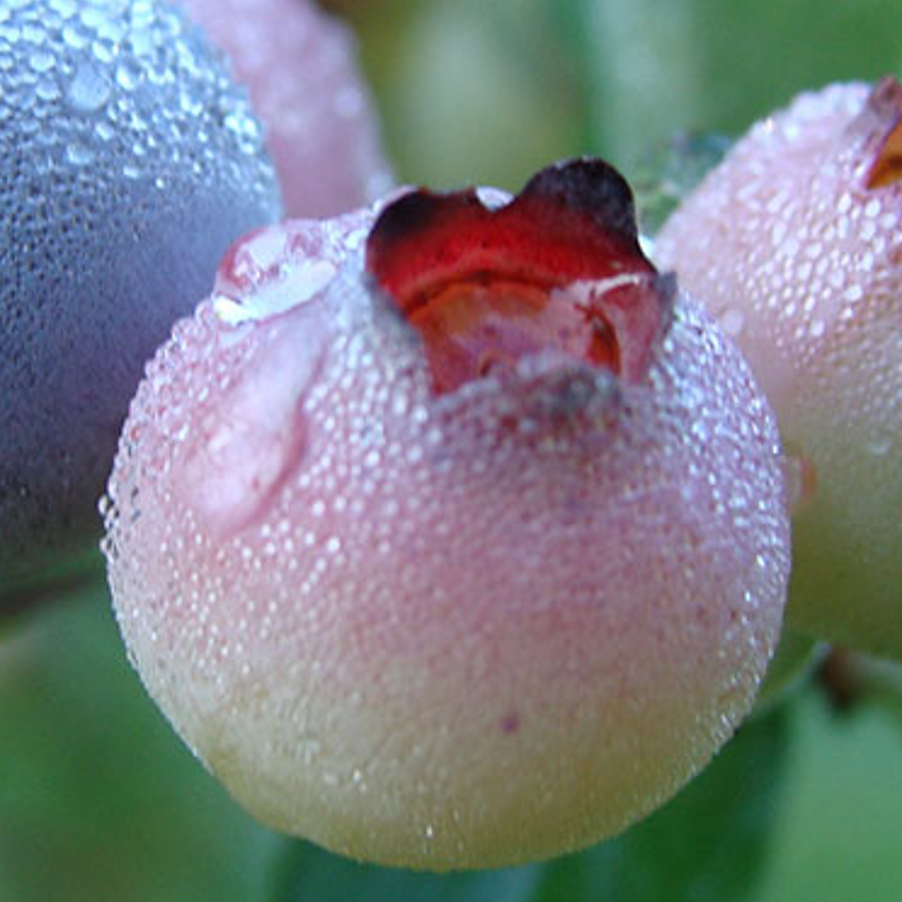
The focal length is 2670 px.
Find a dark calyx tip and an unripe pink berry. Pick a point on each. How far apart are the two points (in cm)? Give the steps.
Dark calyx tip: pixel (524, 275), depth ≈ 4.7 cm
Unripe pink berry: pixel (449, 527), depth ≈ 4.4 cm
Offset across the image ≈ 0.4 cm
Depth offset = 4.7 - 4.4 = 0.3 cm
Total distance = √(offset across the image² + depth offset²) = √(0.4² + 0.3²) = 0.5 cm
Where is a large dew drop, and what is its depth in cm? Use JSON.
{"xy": [255, 430], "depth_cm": 4.5}
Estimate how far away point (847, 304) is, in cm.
5.1
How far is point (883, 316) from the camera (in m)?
0.051
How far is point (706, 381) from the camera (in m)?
0.047
